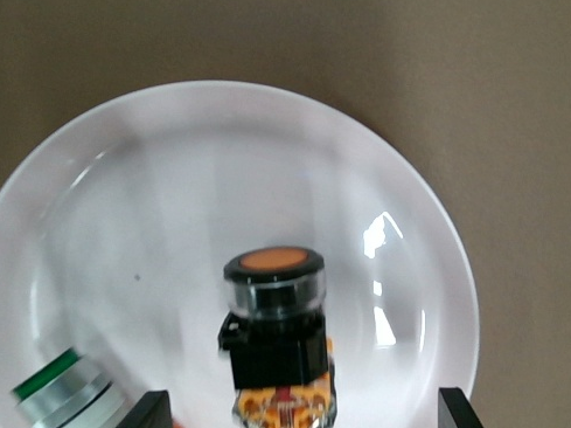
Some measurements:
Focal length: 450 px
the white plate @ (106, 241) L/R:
left
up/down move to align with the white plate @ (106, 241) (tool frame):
2.2 inches up
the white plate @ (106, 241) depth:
6.7 inches
